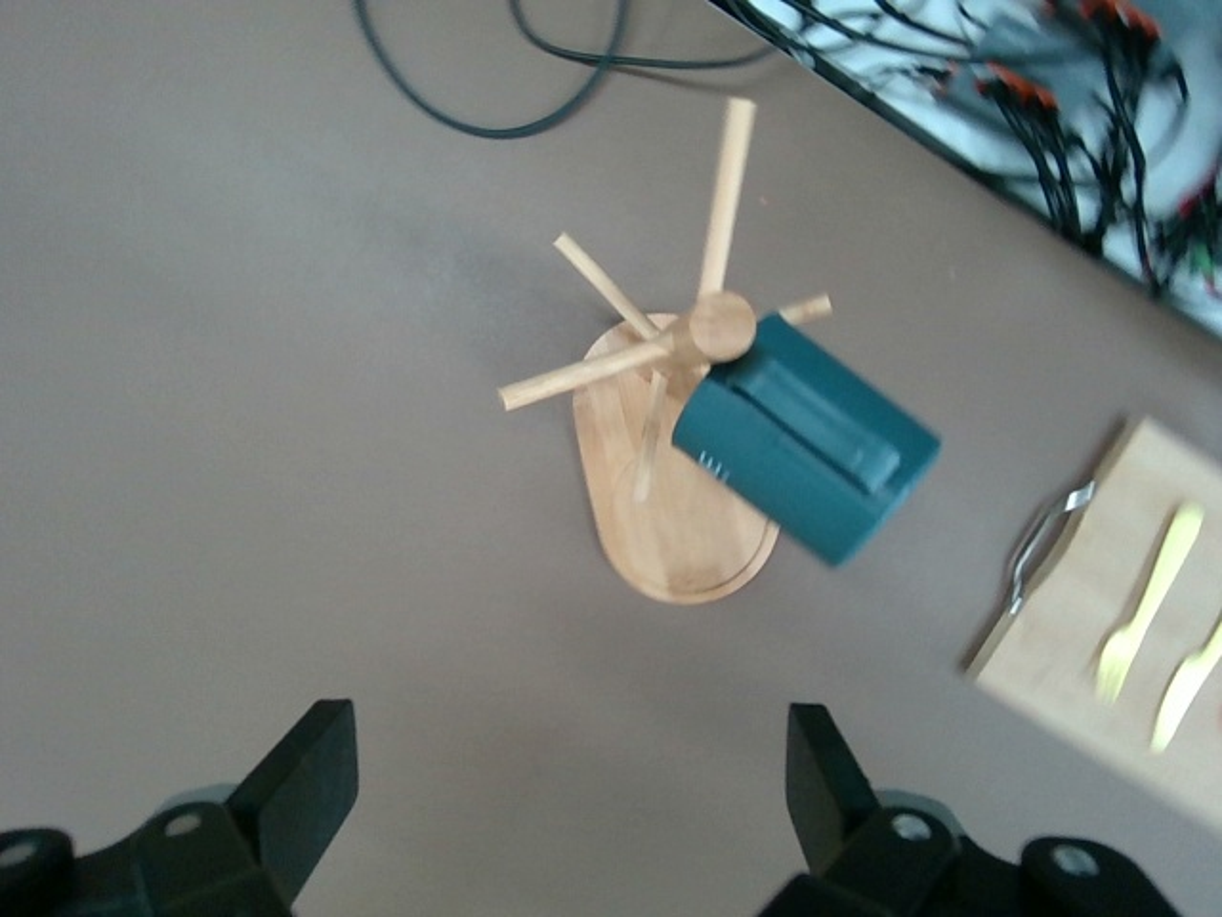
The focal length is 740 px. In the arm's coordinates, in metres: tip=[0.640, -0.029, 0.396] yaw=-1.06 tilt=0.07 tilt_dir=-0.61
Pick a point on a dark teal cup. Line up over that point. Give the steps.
Dark teal cup: at (806, 438)
Where the gripper would land: (571, 520)
Offset right in the picture ≈ 0.097 m
Offset up in the picture ≈ 0.064 m
Picture right, in the arm's axes = (cos(yaw), sin(yaw)) = (cos(-1.06), sin(-1.06)) = (0.489, -0.872)
Picture up, in the arm's axes = (-sin(yaw), cos(yaw)) = (0.872, 0.489)
Move = offset right · picture right + offset up · picture up = 0.097 · (0.489, -0.872) + 0.064 · (0.872, 0.489) = (0.103, -0.053) m
New position = tip + move = (0.640, -0.029) + (0.103, -0.053) = (0.743, -0.082) m
Length of the move = √(0.103² + (-0.053)²) = 0.116 m
Lined up to begin with (within 0.02 m)? 0.116 ≥ 0.02, so no
